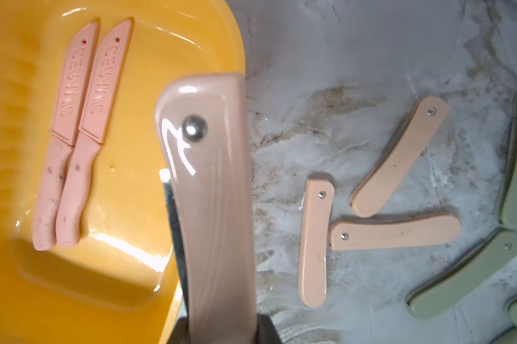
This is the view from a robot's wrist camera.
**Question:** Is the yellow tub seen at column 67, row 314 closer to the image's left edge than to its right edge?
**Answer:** yes

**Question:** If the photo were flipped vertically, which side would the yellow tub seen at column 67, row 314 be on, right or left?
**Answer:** left

